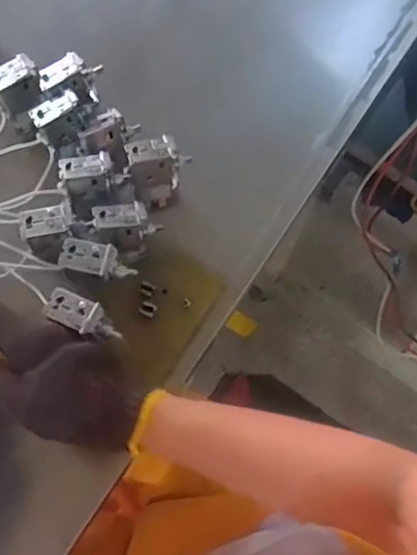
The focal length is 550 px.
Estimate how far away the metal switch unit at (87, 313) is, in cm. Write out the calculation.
Opposite edges: (45, 303), (121, 336)
Physical span: about 5.7 cm
Apparent span = sqrt((121 - 45)^2 + (336 - 303)^2) = 83 px
Depth = focal length * physical span / apparent span = 550 * 5.7 / 83 = 37.8 cm
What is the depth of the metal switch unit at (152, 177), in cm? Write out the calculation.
Opposite edges: (162, 135), (162, 210)
Physical span: about 6.1 cm
Apparent span = 210 - 135 = 75 px
Depth = focal length * physical span / apparent span = 550 * 6.1 / 75 = 44.7 cm
